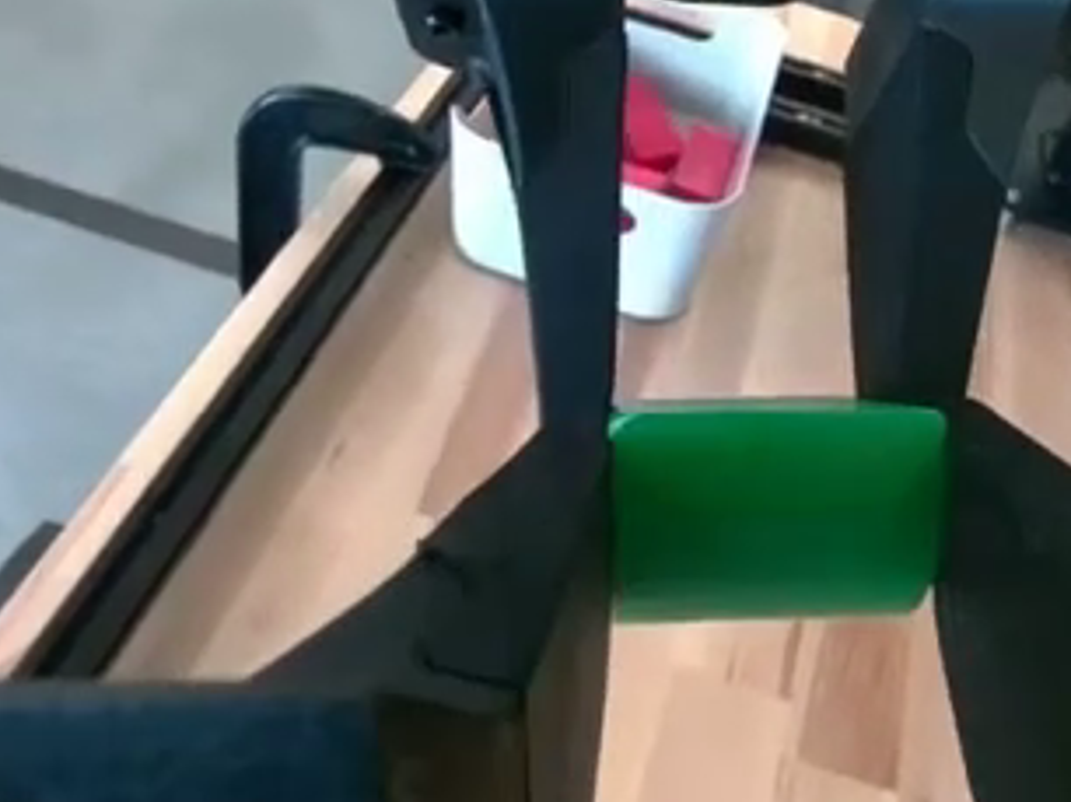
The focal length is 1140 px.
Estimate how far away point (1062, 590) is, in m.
0.073
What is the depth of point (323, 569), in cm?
42.8
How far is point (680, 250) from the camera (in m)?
0.532
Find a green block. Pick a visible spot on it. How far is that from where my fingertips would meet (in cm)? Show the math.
Where the fingertips would meet: pixel (770, 469), depth ≈ 11.0 cm
Green block: pixel (771, 509), depth ≈ 9.7 cm
Ahead = object depth - fingertip depth = 9.7 - 11.0 = -1.3 cm
Right of the fingertips ≈ -0.1 cm
Down from the fingertips ≈ 0.1 cm
Straight-line distance = √(ahead² + right² + down²) = √((-1.3)² + (-0.1)² + 0.1²) = 1.3 cm
